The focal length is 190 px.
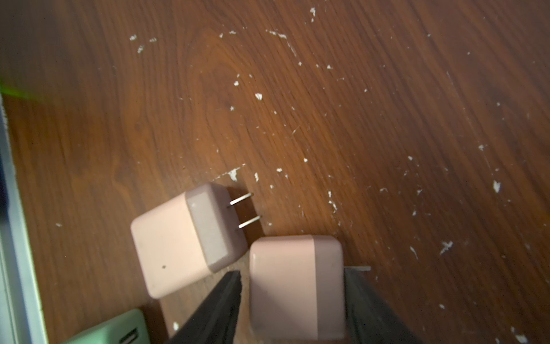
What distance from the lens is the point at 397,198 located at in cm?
12.4

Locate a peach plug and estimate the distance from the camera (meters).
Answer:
[297,297], 0.089 meters

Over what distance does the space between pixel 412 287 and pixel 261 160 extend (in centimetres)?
11.7

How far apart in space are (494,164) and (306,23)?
0.522 ft

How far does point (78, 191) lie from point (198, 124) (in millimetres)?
88

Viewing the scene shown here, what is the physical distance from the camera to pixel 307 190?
126 millimetres

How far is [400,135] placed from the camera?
131 millimetres

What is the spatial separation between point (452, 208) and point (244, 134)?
0.142 m

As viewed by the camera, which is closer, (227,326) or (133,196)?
(227,326)

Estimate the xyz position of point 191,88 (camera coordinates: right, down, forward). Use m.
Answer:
(-0.065, -0.057, 0.139)

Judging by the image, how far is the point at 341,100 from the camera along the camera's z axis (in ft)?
0.446

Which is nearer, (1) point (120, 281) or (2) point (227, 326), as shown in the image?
(2) point (227, 326)

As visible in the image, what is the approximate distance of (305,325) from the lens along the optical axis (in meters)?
0.087

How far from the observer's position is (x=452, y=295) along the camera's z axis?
0.373 feet

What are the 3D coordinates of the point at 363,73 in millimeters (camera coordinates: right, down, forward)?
(60, -67, 139)

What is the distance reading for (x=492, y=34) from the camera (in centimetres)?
14.3

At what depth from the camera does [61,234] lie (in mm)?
123

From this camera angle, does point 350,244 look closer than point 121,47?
Yes
